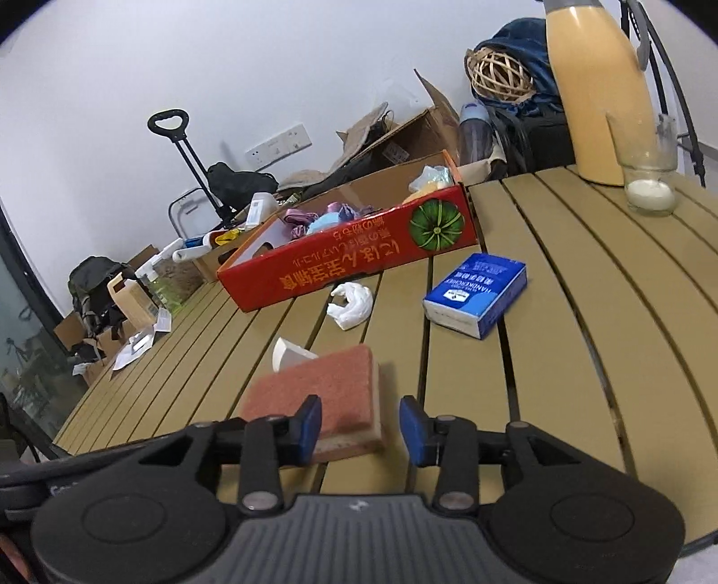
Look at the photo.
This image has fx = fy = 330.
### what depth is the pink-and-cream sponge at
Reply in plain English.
The picture puts the pink-and-cream sponge at a depth of 199 mm.

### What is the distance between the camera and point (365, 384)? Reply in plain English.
The camera sees point (365, 384) at a depth of 185 mm.

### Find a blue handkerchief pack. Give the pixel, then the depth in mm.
(476, 294), 229 mm

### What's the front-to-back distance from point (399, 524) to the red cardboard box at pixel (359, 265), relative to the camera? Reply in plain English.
The front-to-back separation from point (399, 524) back to the red cardboard box at pixel (359, 265) is 327 mm.

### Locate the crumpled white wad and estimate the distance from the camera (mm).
(352, 303), 317 mm

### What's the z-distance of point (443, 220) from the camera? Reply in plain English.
In this image, the depth of point (443, 220) is roughly 324 mm.

